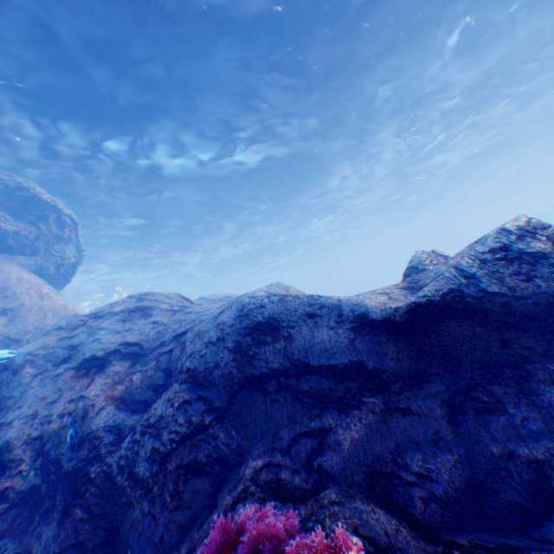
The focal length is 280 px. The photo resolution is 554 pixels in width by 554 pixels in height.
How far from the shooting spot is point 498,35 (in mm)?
12172

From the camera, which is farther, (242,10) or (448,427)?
(242,10)

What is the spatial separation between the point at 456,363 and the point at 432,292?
3.10 ft

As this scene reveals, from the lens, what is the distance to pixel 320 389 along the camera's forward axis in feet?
12.4

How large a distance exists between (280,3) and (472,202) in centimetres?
4664

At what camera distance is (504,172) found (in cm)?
3294

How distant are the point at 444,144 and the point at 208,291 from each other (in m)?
42.6

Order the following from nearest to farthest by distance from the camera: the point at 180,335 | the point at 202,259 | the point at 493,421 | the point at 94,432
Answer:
the point at 493,421 < the point at 94,432 < the point at 180,335 < the point at 202,259

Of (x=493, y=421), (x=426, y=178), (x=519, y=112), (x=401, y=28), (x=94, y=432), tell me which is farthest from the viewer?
(x=426, y=178)

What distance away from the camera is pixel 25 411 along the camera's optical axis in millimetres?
4617

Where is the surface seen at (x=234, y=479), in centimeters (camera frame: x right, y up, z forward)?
(-51, -239, 328)

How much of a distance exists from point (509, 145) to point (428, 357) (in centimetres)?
3179

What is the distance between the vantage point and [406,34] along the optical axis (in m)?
10.8

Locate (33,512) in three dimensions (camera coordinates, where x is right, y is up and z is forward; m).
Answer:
(-3.03, -2.93, 3.45)

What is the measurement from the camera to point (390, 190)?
2767cm

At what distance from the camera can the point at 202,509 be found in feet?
10.4

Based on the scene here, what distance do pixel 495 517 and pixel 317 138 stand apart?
16492 millimetres

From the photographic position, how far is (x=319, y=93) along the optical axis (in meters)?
12.5

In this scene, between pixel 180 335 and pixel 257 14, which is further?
pixel 257 14

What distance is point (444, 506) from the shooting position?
2732mm

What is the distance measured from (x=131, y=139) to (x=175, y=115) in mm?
2296

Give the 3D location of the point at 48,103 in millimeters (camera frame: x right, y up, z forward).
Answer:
(-7755, 5879, 9383)

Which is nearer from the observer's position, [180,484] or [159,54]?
[180,484]
